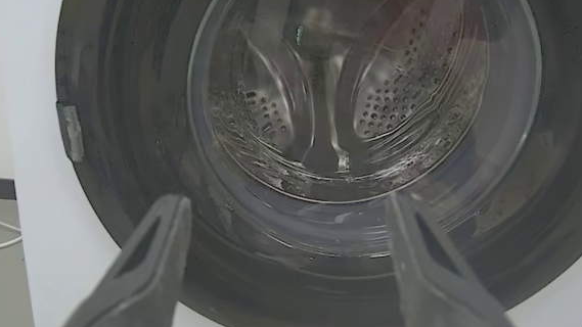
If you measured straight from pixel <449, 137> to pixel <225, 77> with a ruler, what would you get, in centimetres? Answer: 22.6 cm.
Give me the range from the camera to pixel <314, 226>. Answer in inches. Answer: 20.2 in.
